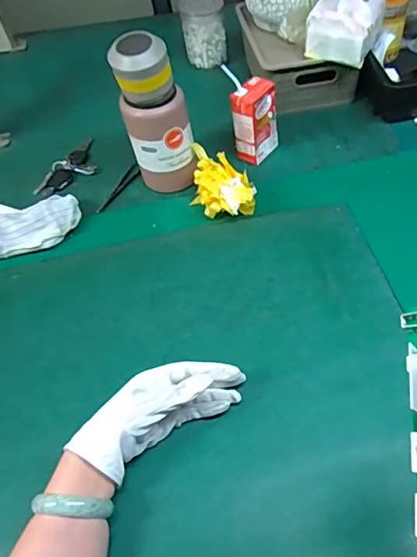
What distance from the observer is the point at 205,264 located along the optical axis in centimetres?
66.1

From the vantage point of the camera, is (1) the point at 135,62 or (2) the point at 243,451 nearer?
(2) the point at 243,451

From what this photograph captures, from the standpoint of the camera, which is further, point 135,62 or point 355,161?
point 355,161

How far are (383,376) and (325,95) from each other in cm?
54.4

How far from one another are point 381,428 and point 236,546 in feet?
0.615

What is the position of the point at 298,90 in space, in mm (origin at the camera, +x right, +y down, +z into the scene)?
(160, -317, 832)

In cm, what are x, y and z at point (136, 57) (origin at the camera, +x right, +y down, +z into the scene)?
(-8.1, -26.5, 62.8)

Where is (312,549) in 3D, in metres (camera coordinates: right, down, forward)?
(0.098, 0.253, 0.407)

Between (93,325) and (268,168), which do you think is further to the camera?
(268,168)

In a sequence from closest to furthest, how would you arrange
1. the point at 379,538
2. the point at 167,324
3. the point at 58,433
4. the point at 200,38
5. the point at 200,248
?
the point at 379,538 < the point at 58,433 < the point at 167,324 < the point at 200,248 < the point at 200,38

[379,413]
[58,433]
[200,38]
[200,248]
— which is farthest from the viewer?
[200,38]

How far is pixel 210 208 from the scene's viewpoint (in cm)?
69.4

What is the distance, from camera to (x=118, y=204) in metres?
0.761

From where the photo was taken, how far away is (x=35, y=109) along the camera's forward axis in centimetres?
94.9

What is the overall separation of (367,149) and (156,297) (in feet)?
1.442

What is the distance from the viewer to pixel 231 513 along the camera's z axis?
17.46 inches

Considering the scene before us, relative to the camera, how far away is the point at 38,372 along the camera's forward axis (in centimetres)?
58.2

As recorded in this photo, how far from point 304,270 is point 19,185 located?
0.470 m

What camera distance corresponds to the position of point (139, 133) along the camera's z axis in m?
0.695

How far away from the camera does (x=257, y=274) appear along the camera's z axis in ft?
2.075

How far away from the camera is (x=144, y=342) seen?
0.589 metres

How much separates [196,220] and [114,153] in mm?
225

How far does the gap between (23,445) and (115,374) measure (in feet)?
0.389
